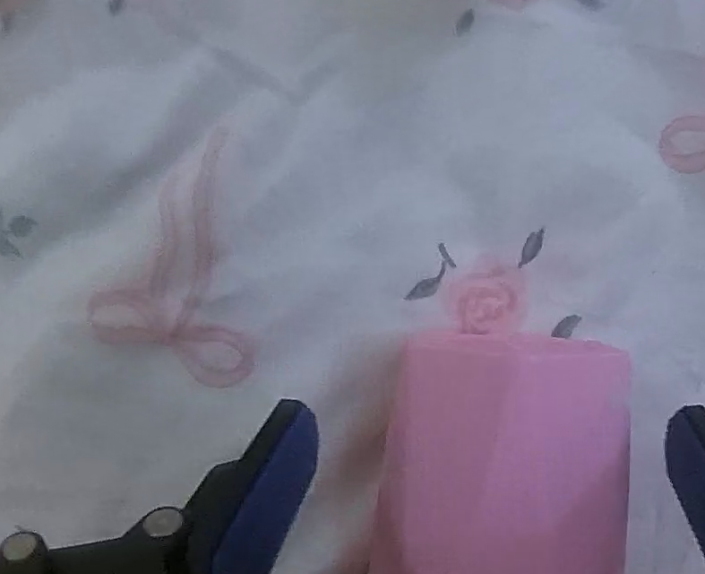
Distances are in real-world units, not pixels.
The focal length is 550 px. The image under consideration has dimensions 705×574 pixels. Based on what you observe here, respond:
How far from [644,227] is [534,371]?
64 mm

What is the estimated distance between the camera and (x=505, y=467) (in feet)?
0.308

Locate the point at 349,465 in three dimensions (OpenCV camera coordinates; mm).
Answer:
(-2, 48, 144)

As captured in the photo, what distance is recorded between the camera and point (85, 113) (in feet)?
0.457

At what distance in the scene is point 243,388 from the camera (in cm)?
14.3

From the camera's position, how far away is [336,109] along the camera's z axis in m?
0.134

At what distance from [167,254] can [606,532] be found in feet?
0.403

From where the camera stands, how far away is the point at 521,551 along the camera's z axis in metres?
0.091

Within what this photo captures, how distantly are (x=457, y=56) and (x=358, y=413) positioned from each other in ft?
0.313

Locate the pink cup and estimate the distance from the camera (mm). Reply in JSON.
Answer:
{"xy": [501, 543], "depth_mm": 92}

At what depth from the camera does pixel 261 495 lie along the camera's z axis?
0.091 m

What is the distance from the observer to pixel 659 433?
13.6 cm

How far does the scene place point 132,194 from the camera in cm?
14.1

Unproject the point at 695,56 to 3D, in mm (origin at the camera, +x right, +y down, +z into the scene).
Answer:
(92, -65, 121)

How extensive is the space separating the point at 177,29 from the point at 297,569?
0.504ft
